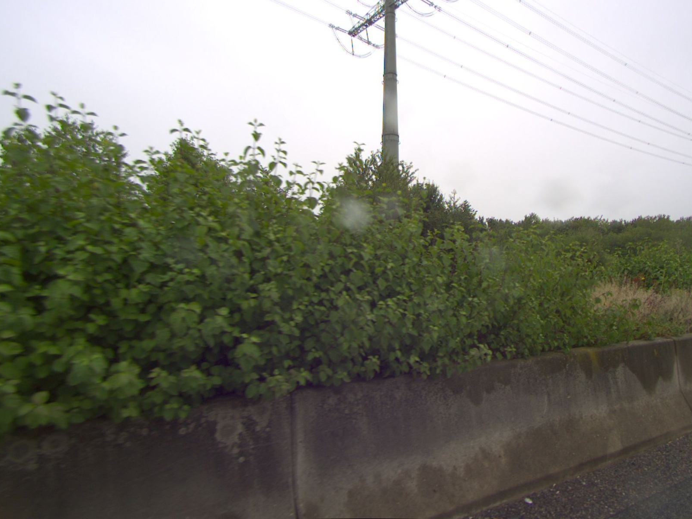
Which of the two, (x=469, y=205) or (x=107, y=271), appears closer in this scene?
(x=107, y=271)

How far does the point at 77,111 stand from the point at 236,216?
0.88 metres

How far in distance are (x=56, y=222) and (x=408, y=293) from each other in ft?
6.85

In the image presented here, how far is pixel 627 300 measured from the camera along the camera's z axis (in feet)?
12.6

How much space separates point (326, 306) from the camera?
249cm

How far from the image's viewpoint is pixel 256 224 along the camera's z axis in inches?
108

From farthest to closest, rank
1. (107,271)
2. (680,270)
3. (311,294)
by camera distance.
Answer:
1. (680,270)
2. (311,294)
3. (107,271)

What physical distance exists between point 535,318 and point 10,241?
11.3 ft

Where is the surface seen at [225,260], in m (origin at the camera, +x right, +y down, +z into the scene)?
(-0.61, 0.01, 2.19)

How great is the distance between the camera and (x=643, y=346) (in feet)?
12.8

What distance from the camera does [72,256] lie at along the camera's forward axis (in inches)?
70.6

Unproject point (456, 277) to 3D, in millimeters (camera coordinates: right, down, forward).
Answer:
(833, 126, 3173)

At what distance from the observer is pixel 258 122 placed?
2396 millimetres

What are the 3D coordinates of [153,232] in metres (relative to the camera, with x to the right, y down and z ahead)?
(-1.06, -0.15, 2.42)

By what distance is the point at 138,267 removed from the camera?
206 centimetres

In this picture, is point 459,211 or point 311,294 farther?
point 459,211

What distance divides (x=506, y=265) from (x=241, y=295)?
6.56 ft

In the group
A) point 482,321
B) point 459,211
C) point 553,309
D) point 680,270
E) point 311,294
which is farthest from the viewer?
point 459,211

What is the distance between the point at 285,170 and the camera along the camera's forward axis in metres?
2.65

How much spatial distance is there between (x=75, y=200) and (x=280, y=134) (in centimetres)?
111

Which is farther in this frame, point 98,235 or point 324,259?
point 324,259

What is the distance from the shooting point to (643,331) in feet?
13.0

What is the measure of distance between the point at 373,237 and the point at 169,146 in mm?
1339
